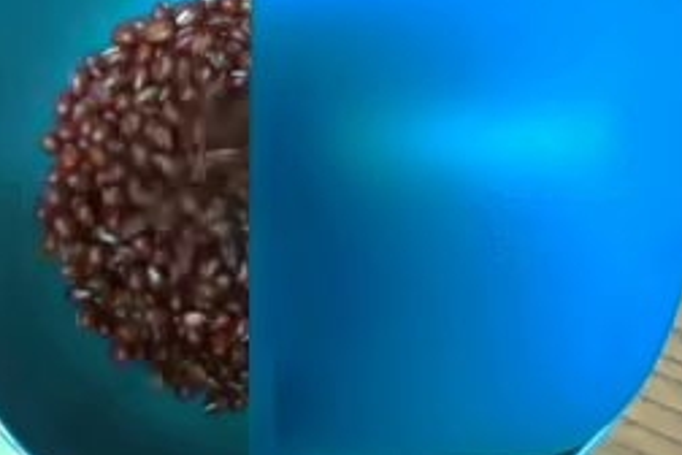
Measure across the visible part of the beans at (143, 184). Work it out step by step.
Actual size ≈ 9.3 cm
Opposite edges: (142, 363), (145, 14)
Apparent size = sqrt((145 - 142)^2 + (363 - 14)^2) = 349 px
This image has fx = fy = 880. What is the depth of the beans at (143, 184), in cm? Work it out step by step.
Distance = focal length * actual size / apparent size = 880 * 9.3 / 349 = 23.4 cm
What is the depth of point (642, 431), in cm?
29.0
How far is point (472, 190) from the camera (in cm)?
8.8
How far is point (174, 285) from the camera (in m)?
0.230
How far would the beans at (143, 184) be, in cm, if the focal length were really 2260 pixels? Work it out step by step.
Distance = focal length * actual size / apparent size = 2260 * 9.3 / 349 = 60.2 cm
